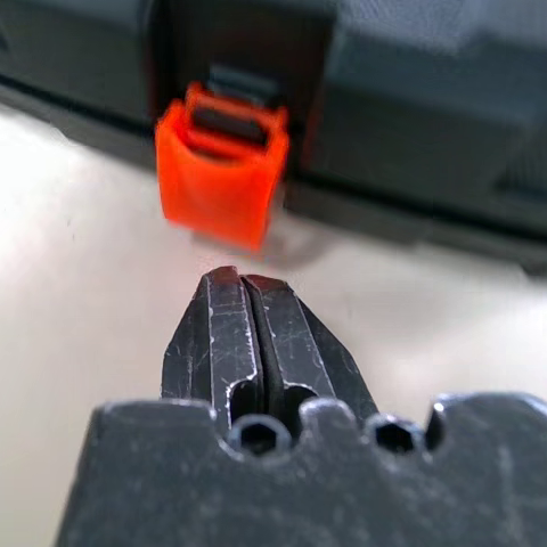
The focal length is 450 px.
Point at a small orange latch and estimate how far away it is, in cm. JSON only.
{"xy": [218, 176], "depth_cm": 8.1}
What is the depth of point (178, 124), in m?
0.09
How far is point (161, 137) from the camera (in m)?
0.08
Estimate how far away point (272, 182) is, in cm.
8.1
